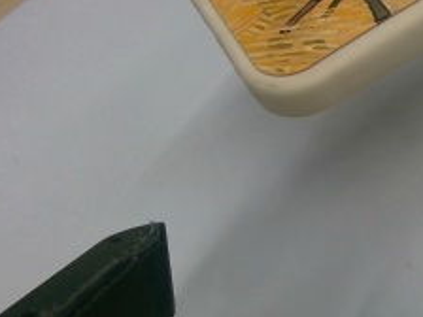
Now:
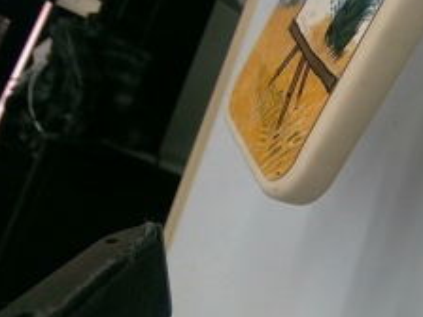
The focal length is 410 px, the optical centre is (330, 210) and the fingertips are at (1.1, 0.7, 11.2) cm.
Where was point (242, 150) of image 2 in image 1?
[211, 23]
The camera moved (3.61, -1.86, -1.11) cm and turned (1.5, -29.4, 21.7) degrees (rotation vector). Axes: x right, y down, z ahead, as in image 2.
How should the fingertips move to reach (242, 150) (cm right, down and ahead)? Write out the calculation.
In image 1: (211, 23)
Lens distortion: small
Corrected for the turn = (211, 23) rotated by (-1.5, 29.4, -21.7) degrees = (366, 60)
Disparity in x = 366 - 242 = 124 px
Pixels from centre = 366 - 330 = 36 px
Depth = (focal length · move right - pixels from centre · move ahead) / disparity = (410 · 3.61 - 36 · (-1.11)) / 124 = (1480.1 - (-39.96)) / 124 = 1520.06 / 124 = 12.3 cm
Right of the camera = (x - centre x) · depth / focal length = (242 - 330) · 12.3 / 410 = -2.6 cm
Down from the camera = (y - centre y) · depth / focal length = (150 - 210) · 12.3 / 410 = -1.8 cm
Offset = (right, down, depth) - fingertips = (-2.6, -1.8, 12.3) - (1.1, 0.7, 11.2) = (-3.7, -2.5, 1.1) cm
Between the fingers? no
